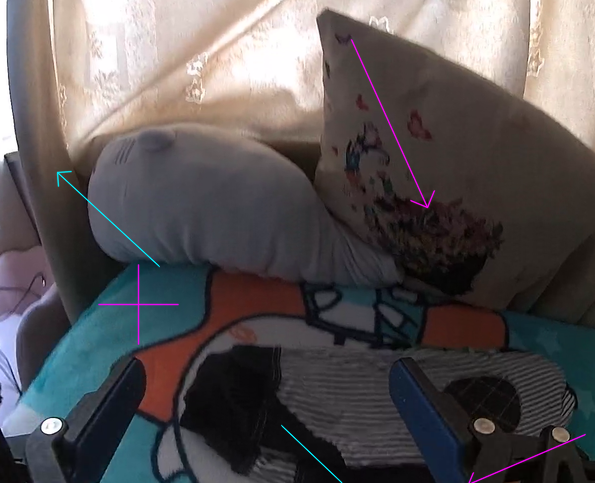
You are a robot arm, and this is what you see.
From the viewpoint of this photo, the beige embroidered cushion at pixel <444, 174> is 266 mm away.
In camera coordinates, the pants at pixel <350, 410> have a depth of 268 mm.
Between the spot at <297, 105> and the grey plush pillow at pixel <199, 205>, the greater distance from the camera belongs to the spot at <297, 105>.
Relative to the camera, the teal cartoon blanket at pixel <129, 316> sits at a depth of 358 mm.
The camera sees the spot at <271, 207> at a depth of 350 mm.
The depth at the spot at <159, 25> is 360 mm.
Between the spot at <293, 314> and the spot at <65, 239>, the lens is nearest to the spot at <293, 314>.
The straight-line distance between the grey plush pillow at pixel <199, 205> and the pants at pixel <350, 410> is 279 mm.
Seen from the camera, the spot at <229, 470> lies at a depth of 216 mm.
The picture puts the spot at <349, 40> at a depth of 236 mm.
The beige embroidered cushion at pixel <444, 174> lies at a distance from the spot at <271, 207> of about 191 mm.
